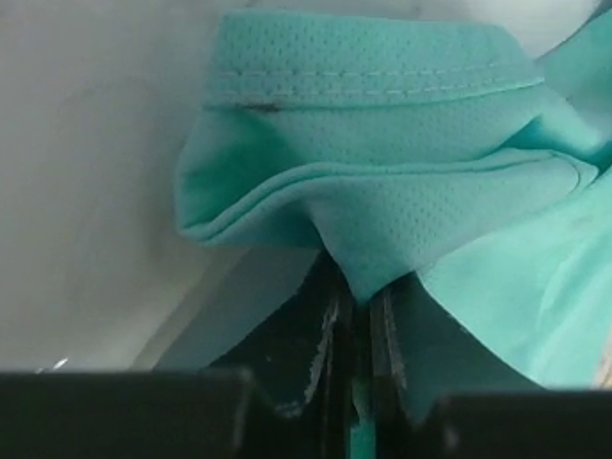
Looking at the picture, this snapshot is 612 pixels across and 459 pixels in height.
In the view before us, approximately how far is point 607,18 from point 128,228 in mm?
158

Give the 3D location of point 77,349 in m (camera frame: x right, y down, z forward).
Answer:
(-0.039, 0.020, 0.127)

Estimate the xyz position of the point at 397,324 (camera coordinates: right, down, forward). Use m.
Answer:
(0.012, 0.013, 0.095)

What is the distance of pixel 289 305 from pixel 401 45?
0.193 ft

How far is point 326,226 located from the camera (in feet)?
0.401

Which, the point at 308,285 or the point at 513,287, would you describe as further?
the point at 513,287

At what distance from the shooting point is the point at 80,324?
0.125m

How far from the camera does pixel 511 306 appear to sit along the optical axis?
7.27 inches

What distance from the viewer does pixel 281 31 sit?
0.122 metres

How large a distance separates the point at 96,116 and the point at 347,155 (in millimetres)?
45

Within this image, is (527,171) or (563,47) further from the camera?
(563,47)

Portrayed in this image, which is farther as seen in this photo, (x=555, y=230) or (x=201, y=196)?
(x=555, y=230)

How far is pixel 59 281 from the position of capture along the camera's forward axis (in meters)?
0.119

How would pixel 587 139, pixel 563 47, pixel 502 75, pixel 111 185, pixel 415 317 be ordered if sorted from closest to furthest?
pixel 415 317, pixel 111 185, pixel 502 75, pixel 587 139, pixel 563 47

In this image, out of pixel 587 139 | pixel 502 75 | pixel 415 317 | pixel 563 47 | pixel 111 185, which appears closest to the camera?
pixel 415 317

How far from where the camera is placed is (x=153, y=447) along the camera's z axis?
0.035m

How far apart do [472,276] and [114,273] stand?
82mm

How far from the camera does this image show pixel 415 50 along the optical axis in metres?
0.134

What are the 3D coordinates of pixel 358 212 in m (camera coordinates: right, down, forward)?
(0.009, -0.003, 0.122)

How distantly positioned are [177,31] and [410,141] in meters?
0.049

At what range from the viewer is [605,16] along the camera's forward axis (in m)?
0.200

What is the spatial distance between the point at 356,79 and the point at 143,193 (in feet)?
0.143

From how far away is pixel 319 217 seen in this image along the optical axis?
123 millimetres
